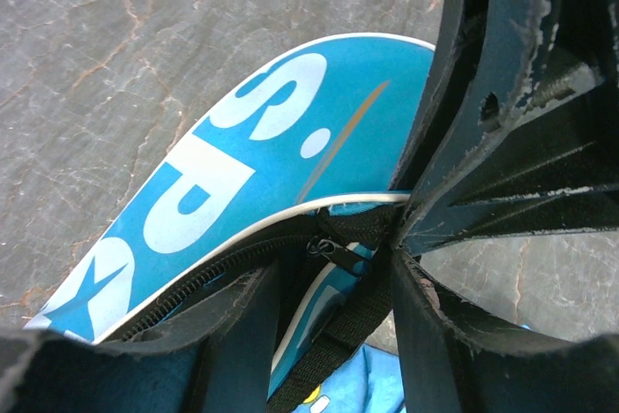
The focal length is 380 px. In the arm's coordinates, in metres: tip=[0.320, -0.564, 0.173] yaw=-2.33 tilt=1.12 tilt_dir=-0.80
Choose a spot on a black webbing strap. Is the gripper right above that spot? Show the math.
Black webbing strap: at (358, 318)
Where the gripper would land: (335, 260)
Error right in the picture ≈ 0.010 m
Error up in the picture ≈ -0.022 m
Picture right, in the arm's axes = (cos(yaw), sin(yaw)) = (cos(-2.33), sin(-2.33)) = (-0.688, -0.725)
Picture up, in the arm's axes = (-sin(yaw), cos(yaw)) = (0.725, -0.688)
Move = error right × picture right + error up × picture up = 0.010 × (-0.688, -0.725) + (-0.022) × (0.725, -0.688) = (-0.023, 0.008) m
Goal = tip + move = (0.320, -0.564) + (-0.023, 0.008) = (0.297, -0.556) m
Length of the move = √((-0.023)² + 0.008²) = 0.024 m
Lined up (within 0.02 m)? 0.024 ≥ 0.02, so no
